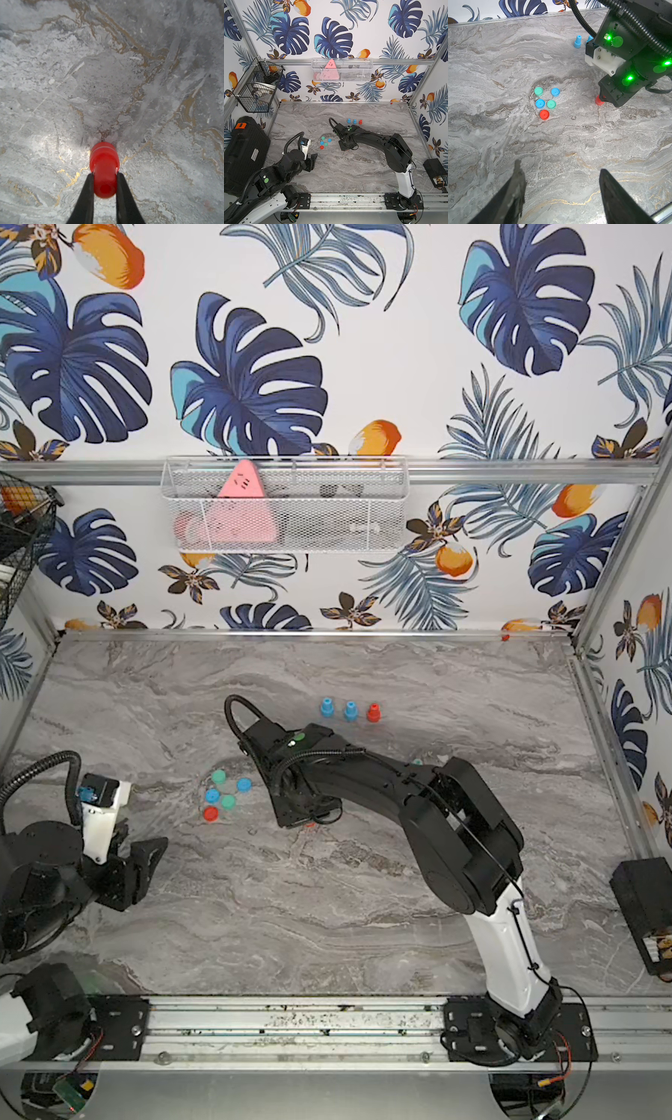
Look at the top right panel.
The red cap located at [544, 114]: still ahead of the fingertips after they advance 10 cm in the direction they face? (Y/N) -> Y
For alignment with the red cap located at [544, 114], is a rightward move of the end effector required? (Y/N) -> N
